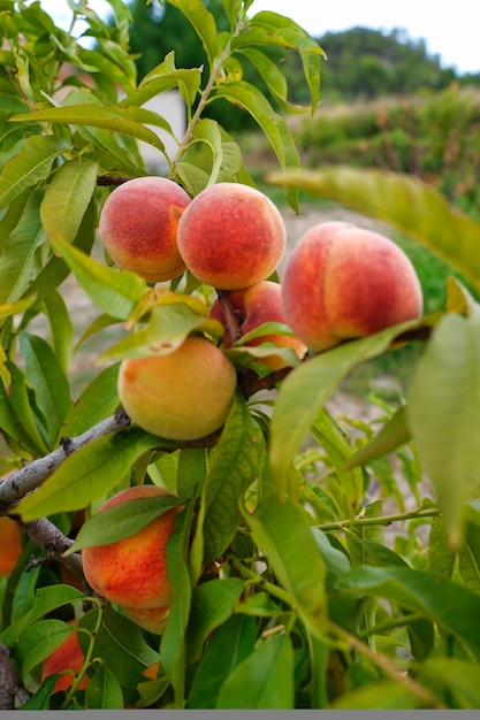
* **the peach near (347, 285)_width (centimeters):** 7.5
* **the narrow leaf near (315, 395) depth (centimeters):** 54.0
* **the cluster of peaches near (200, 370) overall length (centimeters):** 32.3
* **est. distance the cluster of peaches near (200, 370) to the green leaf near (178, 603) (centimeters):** 13.6
